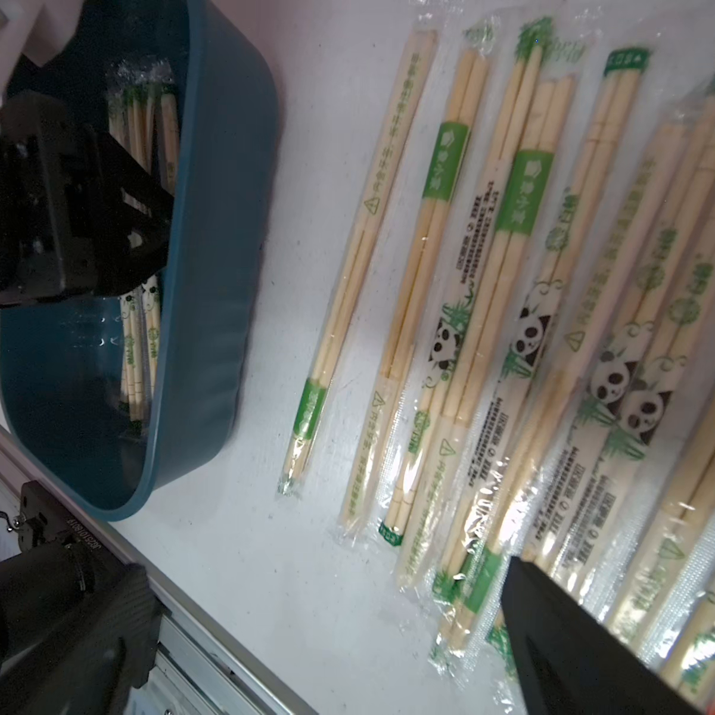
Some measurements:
To be in line with the teal storage box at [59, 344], the fingertips should slide 0.196 m left.
